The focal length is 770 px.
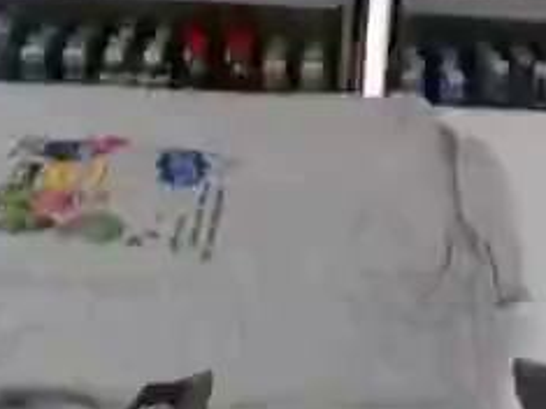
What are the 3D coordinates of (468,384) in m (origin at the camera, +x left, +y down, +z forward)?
(-0.089, 0.082, 0.343)

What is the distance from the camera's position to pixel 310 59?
145.4cm

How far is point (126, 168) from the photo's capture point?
52.9 cm

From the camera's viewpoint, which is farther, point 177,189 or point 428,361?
point 177,189

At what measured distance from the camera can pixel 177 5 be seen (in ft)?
5.156

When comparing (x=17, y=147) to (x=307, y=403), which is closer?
(x=307, y=403)

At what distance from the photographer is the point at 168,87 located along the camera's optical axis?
1.435m

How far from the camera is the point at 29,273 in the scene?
1.361 feet

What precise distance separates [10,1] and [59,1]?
93 millimetres

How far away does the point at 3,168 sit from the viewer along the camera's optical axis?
1.714 ft

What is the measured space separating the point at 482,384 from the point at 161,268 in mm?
181

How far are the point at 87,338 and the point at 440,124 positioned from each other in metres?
0.355

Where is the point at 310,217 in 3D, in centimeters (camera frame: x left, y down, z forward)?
(-2.4, 0.8, 47.7)

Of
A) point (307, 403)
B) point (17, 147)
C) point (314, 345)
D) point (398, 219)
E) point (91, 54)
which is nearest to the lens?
point (307, 403)

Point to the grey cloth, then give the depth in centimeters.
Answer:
[66, 249], 43.7 centimeters

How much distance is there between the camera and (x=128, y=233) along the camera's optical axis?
454 millimetres

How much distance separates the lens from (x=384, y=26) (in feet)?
4.104

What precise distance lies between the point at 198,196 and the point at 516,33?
1240mm
